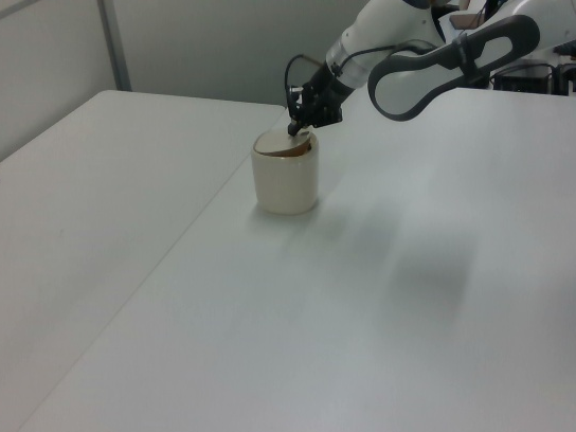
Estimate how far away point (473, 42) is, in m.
0.914
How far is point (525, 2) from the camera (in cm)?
88.8
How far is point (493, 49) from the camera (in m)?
0.907
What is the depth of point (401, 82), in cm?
97.1
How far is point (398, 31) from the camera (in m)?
1.019
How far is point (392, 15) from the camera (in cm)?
100.4
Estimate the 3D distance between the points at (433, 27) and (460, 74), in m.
0.135
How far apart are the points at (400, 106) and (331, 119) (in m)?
0.255
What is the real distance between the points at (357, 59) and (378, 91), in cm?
10.9
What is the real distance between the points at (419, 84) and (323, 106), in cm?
26.3
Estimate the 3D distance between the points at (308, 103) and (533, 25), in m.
0.426
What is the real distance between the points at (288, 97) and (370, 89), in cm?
20.5
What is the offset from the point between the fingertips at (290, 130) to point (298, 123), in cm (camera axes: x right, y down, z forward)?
1.3, -0.8, -3.4
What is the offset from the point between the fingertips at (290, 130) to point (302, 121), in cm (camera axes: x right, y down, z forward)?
2.1, -1.1, -4.0
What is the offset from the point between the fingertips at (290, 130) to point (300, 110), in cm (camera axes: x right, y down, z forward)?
1.7, -3.1, -3.8
